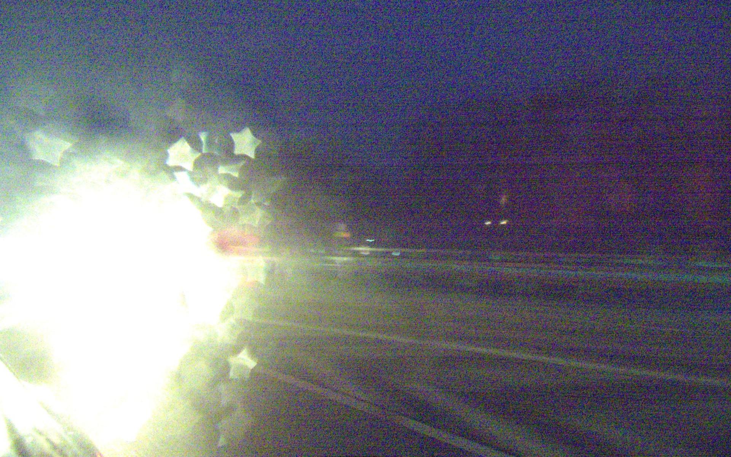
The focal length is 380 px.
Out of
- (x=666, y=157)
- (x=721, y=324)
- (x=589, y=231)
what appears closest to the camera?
(x=721, y=324)

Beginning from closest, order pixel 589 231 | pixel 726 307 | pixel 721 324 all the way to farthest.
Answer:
1. pixel 721 324
2. pixel 726 307
3. pixel 589 231

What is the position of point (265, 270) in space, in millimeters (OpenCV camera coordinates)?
(-4870, 2207, 19682)

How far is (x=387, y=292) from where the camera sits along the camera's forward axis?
12602mm

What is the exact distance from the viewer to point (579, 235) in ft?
109

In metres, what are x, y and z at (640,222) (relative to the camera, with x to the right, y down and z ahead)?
(22.68, -0.35, 30.73)

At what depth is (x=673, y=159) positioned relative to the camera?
3869 centimetres

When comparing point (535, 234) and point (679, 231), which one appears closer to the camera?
point (679, 231)

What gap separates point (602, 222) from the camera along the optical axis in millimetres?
32607

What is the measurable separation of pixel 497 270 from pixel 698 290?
5.46 m

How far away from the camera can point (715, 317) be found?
29.8 feet

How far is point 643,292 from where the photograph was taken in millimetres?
11336

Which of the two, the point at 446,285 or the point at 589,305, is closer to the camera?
the point at 589,305

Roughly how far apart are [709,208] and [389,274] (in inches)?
1811

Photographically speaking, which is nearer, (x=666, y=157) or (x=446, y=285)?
(x=446, y=285)

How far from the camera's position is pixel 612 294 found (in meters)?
12.2

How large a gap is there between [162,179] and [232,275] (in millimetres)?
64558

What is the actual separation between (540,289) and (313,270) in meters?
9.02

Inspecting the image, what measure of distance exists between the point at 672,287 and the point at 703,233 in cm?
2401

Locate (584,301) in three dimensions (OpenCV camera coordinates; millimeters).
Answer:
(7043, 2246, 11875)

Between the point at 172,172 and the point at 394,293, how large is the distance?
3010 inches

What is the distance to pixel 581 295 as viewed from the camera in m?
12.4

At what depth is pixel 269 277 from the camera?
57.7ft
